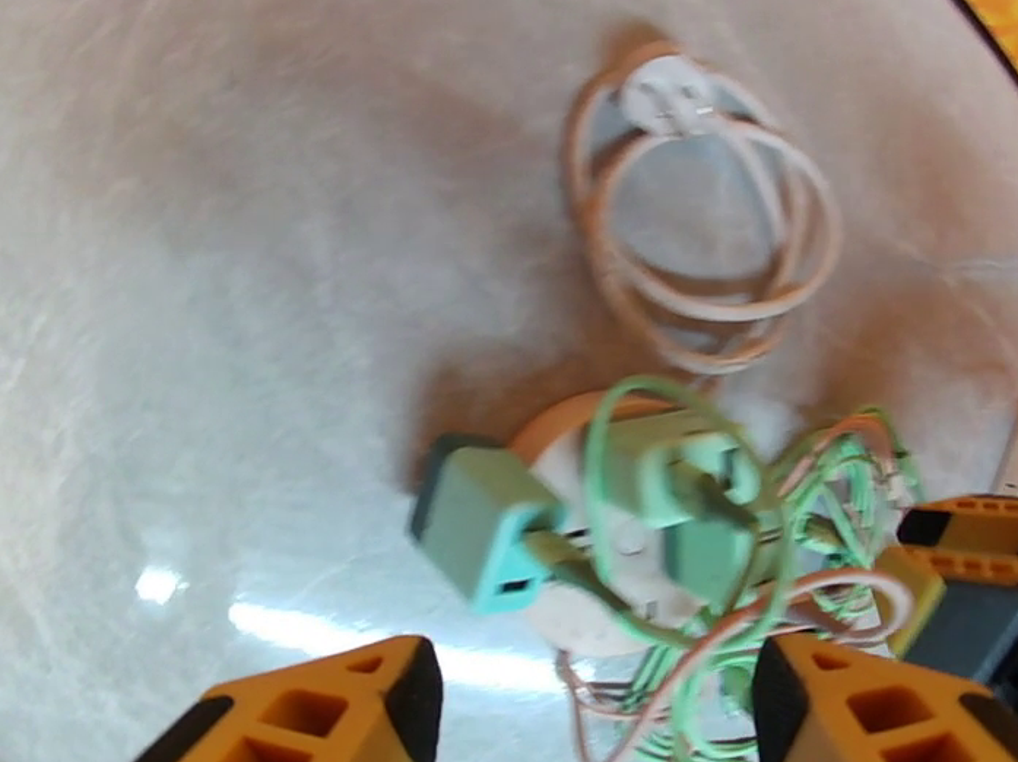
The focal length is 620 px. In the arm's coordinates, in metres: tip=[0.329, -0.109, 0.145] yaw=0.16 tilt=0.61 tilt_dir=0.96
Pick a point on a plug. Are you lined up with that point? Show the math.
Plug: at (481, 502)
Spot straight below the gripper: (451, 501)
Offset right in the image ~ 0.004 m
Offset up in the image ~ 0.002 m
Image right, in the arm's axes = (cos(yaw), sin(yaw)) = (cos(0.16), sin(0.16)) = (0.987, 0.159)
Image up, in the arm's axes = (-sin(yaw), cos(yaw)) = (-0.159, 0.987)
Move = offset right * image right + offset up * image up = 0.004 * (0.987, 0.159) + 0.002 * (-0.159, 0.987) = (0.004, 0.003) m
New position = tip + move = (0.329, -0.109) + (0.004, 0.003) = (0.333, -0.106) m
Length of the move = sqrt(0.004**2 + 0.003**2) = 0.005 m
Lined up (within 0.02 m)? 0.005 < 0.02, so yes
